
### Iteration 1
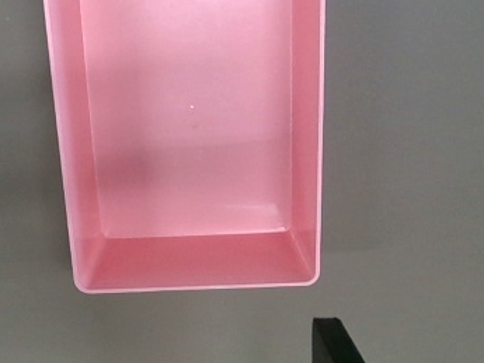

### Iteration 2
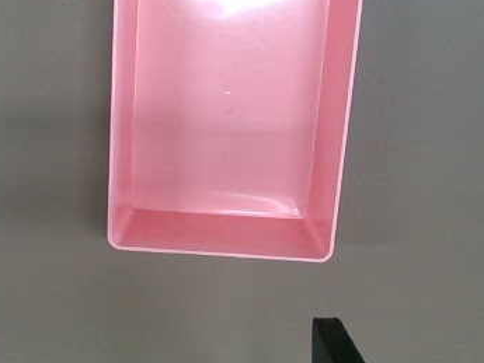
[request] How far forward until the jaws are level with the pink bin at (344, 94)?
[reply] About 15.8 inches, forward only.
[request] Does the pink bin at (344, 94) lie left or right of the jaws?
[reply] Confirmed: right.
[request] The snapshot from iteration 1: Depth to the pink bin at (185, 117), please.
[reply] About 23.2 inches from the camera.
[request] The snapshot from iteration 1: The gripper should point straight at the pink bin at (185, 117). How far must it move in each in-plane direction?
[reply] 0.5 inches to the right and 1.0 inches up to line up with the pink bin at (185, 117).
